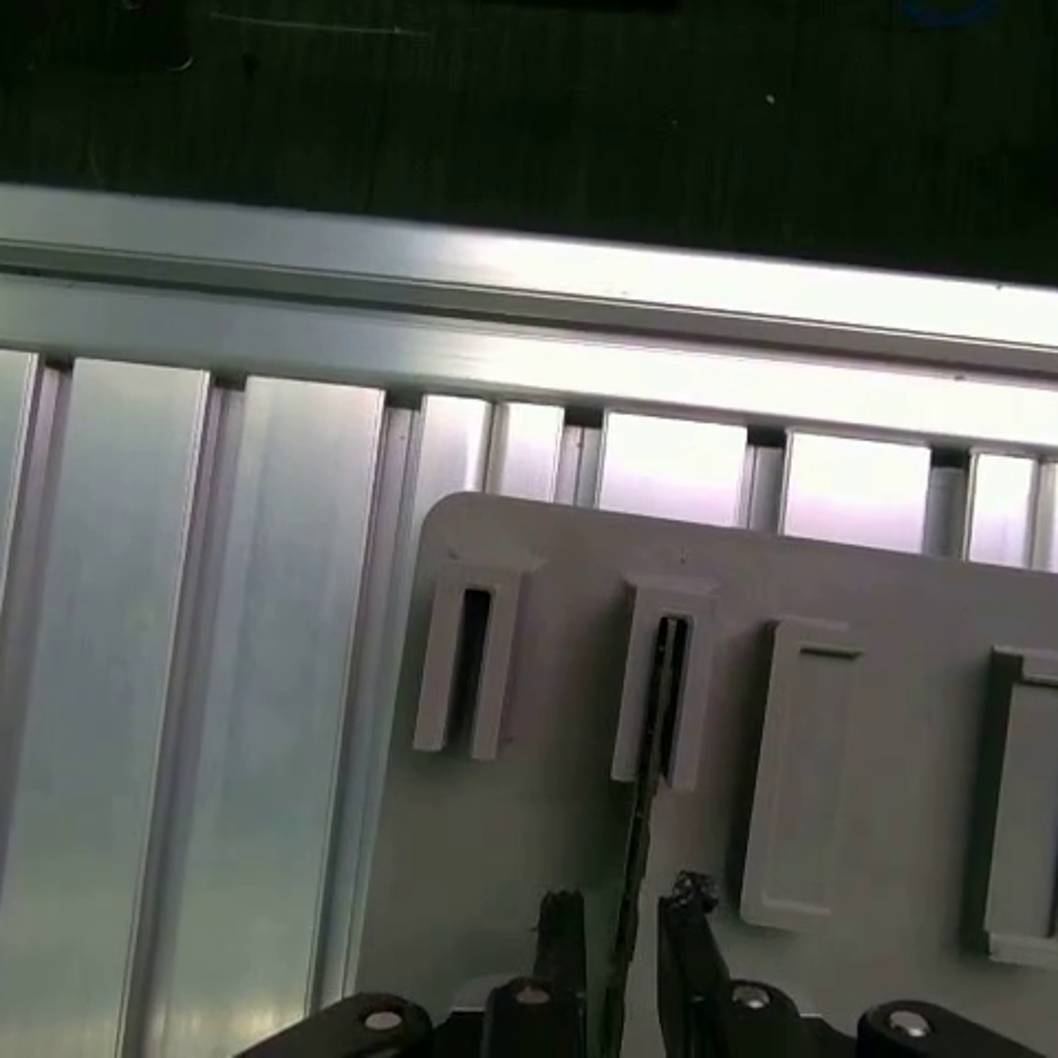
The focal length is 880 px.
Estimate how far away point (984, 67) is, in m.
1.001
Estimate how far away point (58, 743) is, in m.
0.187
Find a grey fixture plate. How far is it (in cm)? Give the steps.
Pixel: (933, 750)
Edges: (805, 1000), (868, 552)
Span in pixels = √((868 − 805)² + (1000 − 552)²) = 452 px
Real span ≈ 9.2 cm
Depth = focal length × real span / span in pixels = 880 × 9.2 / 452 = 17.9 cm
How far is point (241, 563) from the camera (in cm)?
18.8
